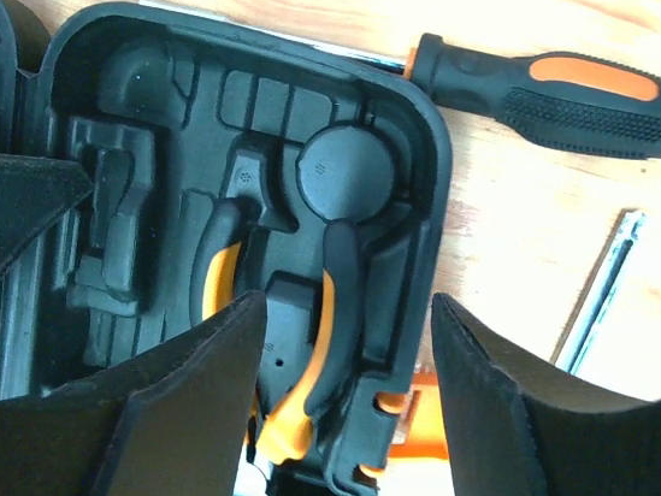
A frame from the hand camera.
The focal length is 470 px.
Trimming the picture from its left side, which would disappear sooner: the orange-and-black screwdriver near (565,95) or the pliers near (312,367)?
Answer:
The pliers
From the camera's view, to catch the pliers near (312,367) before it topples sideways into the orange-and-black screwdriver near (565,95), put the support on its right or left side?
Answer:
Right
